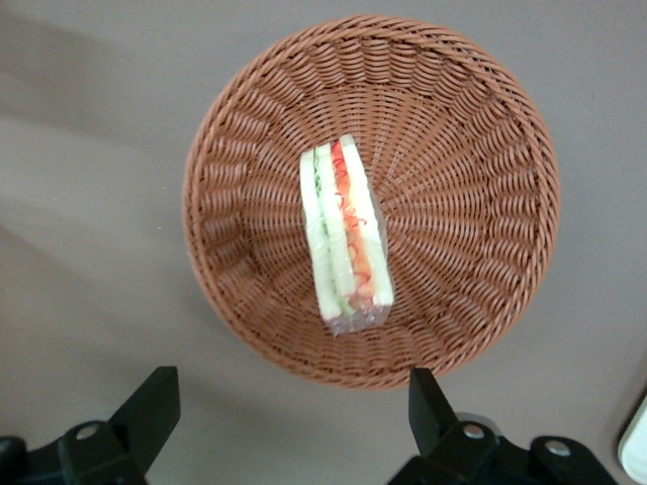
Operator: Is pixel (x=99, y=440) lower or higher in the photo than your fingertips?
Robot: lower
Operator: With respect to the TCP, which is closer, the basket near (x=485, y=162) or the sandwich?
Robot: the sandwich
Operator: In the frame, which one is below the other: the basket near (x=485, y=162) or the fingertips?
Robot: the fingertips
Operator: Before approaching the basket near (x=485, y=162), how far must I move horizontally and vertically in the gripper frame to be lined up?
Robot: right by 0.148 m; up by 0.095 m
